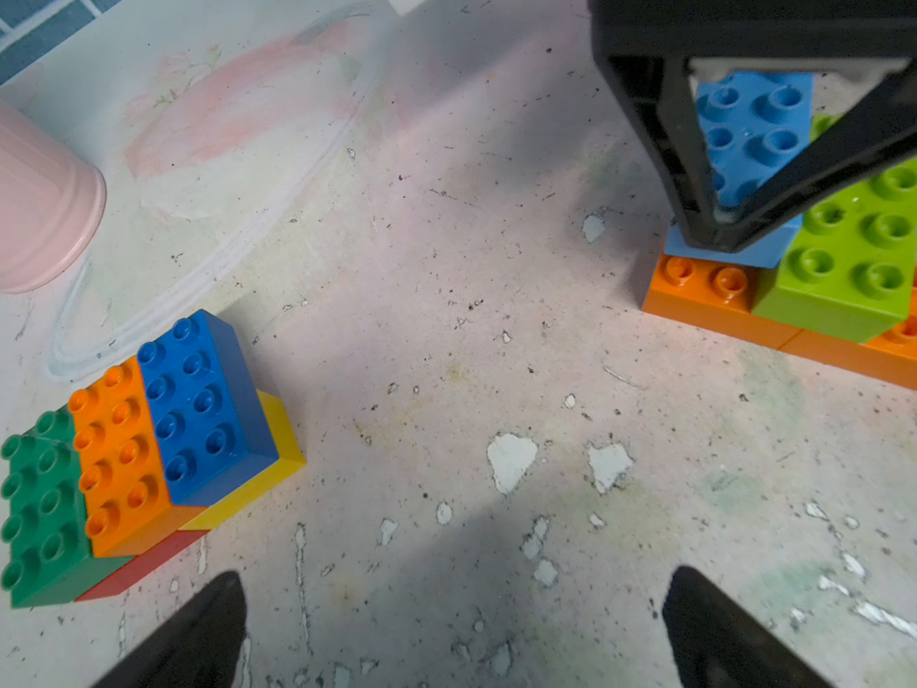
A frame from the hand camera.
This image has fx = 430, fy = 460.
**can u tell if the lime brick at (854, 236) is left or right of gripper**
right

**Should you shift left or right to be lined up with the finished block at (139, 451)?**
left

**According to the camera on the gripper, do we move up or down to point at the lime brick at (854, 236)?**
up

